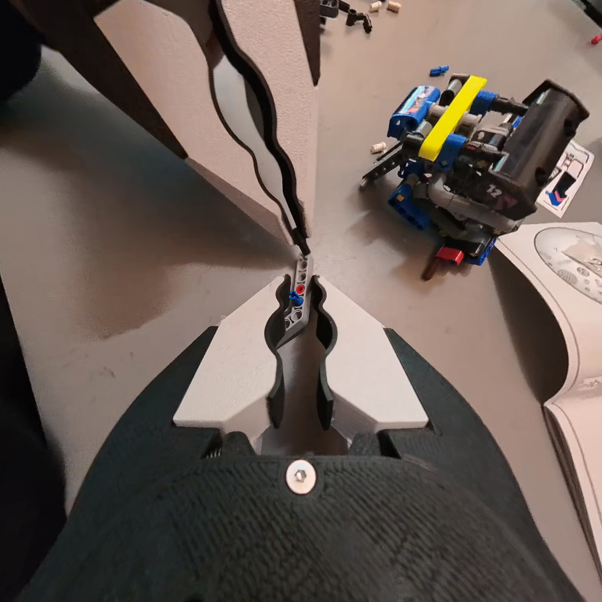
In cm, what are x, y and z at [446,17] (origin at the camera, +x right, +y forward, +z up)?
(14.4, 24.9, 27.9)

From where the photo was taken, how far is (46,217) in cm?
15.0

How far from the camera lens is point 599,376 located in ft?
0.46

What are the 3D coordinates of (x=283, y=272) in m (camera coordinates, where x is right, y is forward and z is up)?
(-0.011, 0.158, 0.018)

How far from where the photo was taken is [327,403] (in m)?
0.07

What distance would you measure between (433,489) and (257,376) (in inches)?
1.91

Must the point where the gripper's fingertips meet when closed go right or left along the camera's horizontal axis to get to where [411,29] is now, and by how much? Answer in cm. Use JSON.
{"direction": "right", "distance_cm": 10.4}

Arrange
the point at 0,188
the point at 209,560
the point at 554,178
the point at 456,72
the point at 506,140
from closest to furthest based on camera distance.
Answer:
1. the point at 209,560
2. the point at 506,140
3. the point at 0,188
4. the point at 554,178
5. the point at 456,72

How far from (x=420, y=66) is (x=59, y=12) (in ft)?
0.86

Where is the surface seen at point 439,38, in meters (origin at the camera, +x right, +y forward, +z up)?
(0.131, 0.238, 0.248)

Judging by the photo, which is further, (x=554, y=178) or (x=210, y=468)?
(x=554, y=178)

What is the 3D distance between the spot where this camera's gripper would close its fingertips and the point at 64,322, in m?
0.13

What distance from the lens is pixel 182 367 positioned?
7.8 cm

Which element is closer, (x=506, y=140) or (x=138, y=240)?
(x=506, y=140)

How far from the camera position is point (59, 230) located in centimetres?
14.8

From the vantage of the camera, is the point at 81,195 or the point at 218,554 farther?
the point at 81,195

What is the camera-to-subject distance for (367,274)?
164 mm

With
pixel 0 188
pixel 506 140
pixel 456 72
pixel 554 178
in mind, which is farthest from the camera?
pixel 456 72

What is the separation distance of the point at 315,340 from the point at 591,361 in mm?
151

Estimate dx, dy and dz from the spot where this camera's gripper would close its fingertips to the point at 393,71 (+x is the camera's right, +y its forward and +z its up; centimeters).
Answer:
(8.1, 6.6, 18.5)

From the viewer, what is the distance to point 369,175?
0.17 meters

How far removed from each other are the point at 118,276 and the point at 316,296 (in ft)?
0.38

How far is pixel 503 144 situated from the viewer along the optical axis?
0.12 m

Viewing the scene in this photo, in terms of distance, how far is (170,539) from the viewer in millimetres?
42

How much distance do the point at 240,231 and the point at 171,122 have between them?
0.239 ft

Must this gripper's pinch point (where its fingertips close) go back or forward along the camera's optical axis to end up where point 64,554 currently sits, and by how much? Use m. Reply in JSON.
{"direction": "back", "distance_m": 0.110}

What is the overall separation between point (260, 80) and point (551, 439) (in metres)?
0.24
